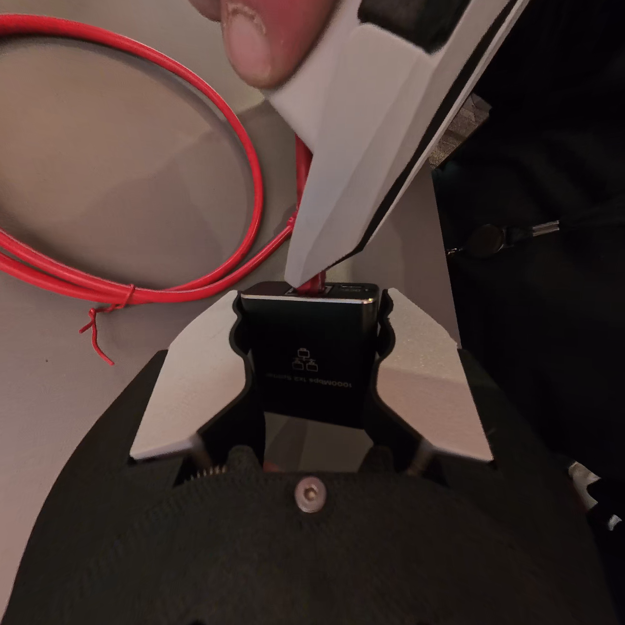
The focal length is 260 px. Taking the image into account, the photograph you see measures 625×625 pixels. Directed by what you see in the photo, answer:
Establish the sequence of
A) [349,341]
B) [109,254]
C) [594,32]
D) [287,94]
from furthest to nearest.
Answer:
[594,32]
[109,254]
[349,341]
[287,94]

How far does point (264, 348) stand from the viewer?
10.8 centimetres

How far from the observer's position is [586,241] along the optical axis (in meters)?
0.186

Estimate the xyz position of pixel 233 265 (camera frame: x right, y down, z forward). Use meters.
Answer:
(-0.046, -0.027, 0.152)

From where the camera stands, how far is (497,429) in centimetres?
6.4

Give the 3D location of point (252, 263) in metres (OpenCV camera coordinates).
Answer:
(-0.036, -0.029, 0.156)

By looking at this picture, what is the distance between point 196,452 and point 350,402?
0.061m

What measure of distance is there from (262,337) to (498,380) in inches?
9.20

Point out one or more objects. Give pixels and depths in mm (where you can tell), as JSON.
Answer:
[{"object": "black reel clip", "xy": [490, 236], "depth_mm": 229}, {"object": "red cord", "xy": [257, 189]}, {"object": "red twist tie", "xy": [93, 324]}, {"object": "small black switch", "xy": [311, 358], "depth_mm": 103}, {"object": "grey table", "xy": [101, 169], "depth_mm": 132}]

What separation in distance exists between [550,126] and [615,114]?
4.0cm

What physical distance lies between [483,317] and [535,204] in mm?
100

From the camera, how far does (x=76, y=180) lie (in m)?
0.126

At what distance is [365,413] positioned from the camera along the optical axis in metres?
0.075

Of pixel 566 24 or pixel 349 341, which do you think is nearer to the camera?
pixel 349 341

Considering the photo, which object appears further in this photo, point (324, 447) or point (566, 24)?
point (566, 24)

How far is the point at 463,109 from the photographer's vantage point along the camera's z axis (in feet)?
4.347

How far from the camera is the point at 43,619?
0.127 ft

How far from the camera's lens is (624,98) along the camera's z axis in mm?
178
